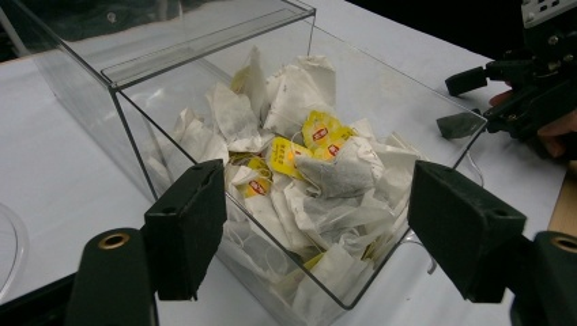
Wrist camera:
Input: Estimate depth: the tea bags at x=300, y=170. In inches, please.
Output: 7.2 inches
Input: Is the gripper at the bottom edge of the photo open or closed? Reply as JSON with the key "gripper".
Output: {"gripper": "open"}
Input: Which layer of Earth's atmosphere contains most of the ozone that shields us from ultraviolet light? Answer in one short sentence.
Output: Most of the protective ozone is in the stratosphere.
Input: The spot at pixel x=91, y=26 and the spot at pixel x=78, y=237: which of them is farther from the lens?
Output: The spot at pixel x=91, y=26
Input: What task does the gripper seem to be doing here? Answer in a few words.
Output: picking tea bags from a bin
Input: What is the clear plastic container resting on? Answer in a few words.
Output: a white-covered table
